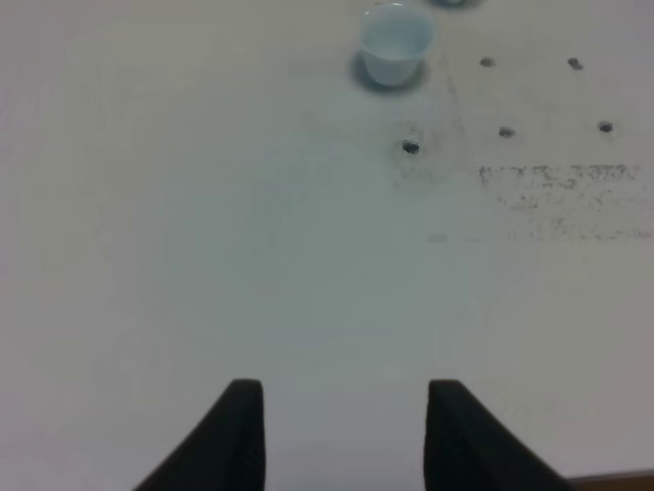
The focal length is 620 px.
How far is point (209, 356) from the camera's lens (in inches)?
13.16

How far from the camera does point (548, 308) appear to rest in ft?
1.154

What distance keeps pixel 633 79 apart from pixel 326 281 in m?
0.275

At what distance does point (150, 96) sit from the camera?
438 mm

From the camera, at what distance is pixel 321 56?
461 millimetres

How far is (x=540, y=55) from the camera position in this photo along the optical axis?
46.1 centimetres

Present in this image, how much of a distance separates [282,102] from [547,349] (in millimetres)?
239

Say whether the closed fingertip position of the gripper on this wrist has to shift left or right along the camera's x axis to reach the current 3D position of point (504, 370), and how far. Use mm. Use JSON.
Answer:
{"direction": "right", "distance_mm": 88}

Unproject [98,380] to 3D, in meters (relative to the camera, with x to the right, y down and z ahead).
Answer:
(-0.122, 0.068, 0.326)

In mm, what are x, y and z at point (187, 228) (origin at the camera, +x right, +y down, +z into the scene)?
(-89, -13, 379)

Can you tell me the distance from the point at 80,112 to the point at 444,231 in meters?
0.260

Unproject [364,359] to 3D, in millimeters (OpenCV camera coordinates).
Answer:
(17, 59, 334)

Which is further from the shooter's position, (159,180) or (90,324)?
(159,180)

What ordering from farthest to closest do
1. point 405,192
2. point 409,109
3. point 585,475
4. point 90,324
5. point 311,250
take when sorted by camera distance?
point 409,109 > point 405,192 > point 311,250 > point 90,324 > point 585,475

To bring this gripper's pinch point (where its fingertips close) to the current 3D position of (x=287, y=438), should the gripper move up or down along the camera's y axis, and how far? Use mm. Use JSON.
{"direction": "down", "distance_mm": 64}

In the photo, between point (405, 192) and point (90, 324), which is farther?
point (405, 192)

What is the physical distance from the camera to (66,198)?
1.278 ft

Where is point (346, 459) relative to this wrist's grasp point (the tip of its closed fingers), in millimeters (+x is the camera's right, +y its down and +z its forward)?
(4, 73, 182)

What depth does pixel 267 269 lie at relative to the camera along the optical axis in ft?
1.192

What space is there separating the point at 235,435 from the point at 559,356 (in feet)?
0.912

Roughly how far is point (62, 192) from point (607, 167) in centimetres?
34.9

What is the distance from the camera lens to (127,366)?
0.331m

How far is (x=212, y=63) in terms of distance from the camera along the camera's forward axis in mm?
456

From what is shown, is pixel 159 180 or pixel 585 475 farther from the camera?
pixel 159 180

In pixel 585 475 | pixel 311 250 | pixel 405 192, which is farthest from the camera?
pixel 405 192

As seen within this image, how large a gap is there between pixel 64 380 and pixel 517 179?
0.292 m

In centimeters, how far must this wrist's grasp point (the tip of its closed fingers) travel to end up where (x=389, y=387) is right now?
20.8
